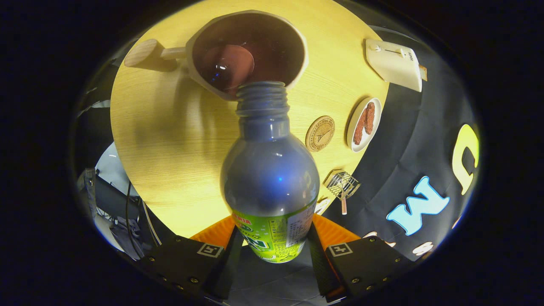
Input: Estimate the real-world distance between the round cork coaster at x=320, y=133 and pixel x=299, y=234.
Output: 280 mm
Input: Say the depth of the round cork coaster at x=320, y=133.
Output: 321 mm
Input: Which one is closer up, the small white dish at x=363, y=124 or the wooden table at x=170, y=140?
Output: The wooden table
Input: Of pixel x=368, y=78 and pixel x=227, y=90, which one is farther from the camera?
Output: Pixel x=368, y=78
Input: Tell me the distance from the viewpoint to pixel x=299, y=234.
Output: 94 mm
